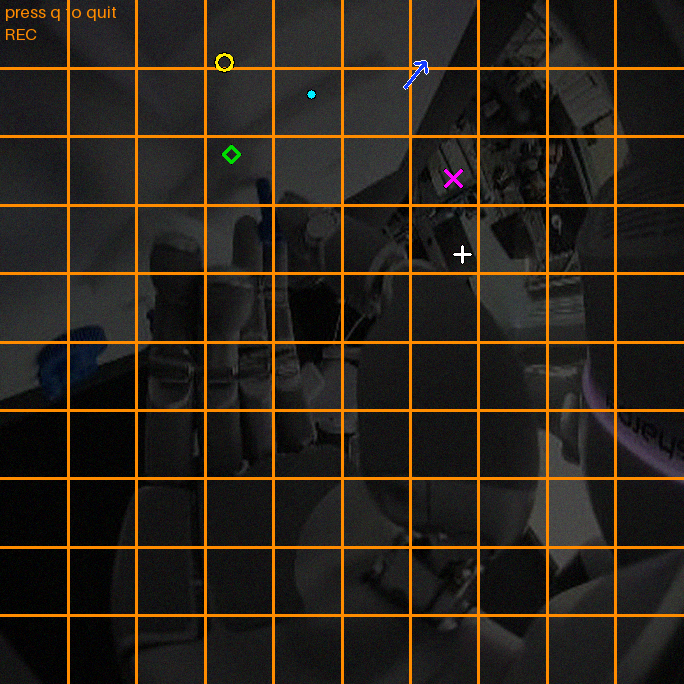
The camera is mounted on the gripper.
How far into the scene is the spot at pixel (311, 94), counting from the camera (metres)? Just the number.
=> 0.076
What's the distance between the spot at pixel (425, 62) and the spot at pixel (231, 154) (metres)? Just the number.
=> 0.110
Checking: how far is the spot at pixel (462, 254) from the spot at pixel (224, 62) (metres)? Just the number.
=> 1.469
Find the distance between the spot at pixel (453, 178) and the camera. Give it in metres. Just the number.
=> 2.351
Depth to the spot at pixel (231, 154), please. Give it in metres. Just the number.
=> 0.082
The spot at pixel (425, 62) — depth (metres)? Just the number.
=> 0.087
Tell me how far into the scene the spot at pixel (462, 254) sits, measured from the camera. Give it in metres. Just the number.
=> 1.261
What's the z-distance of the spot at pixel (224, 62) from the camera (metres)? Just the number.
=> 0.044
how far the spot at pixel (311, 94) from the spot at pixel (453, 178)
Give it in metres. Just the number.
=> 3.006
